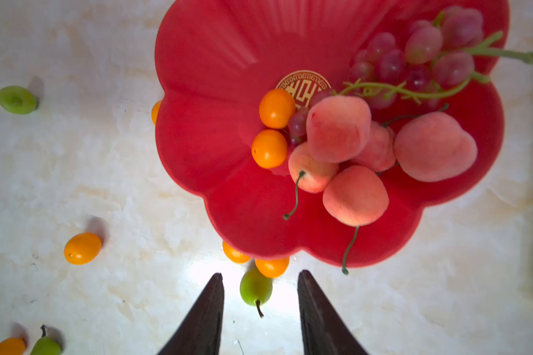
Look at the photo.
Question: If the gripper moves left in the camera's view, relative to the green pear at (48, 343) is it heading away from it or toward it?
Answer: toward it

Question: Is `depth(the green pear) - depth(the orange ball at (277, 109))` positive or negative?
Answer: positive

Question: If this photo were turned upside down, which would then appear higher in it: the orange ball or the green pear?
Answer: the green pear

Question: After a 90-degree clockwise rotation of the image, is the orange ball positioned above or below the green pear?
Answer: below

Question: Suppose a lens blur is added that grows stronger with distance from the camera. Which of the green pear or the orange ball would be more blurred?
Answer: the green pear

